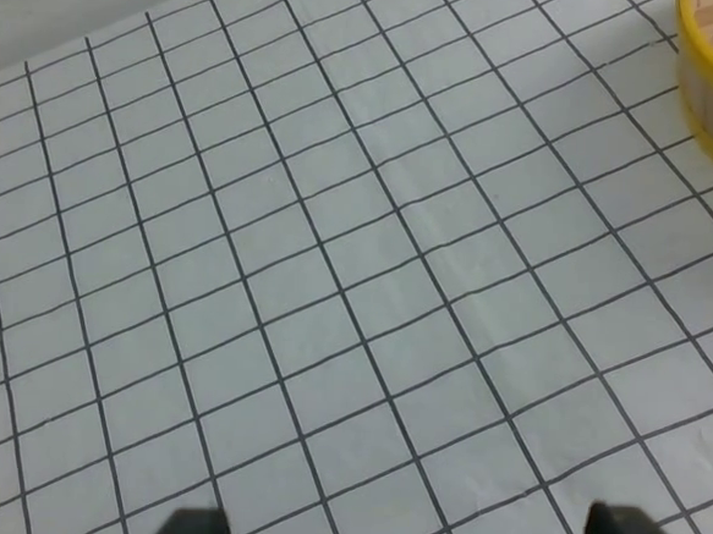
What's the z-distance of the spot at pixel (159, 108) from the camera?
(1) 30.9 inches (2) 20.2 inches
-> 1
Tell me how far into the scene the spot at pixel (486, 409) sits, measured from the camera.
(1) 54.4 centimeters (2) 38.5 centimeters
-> 1
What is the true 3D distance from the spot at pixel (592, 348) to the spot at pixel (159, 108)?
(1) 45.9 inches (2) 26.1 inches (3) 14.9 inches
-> 3
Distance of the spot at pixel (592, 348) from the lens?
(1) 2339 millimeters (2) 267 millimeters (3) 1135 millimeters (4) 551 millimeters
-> 4
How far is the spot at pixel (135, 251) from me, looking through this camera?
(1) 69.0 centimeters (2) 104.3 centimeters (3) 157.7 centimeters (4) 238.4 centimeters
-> 1
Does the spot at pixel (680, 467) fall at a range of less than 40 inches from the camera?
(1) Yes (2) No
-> 1
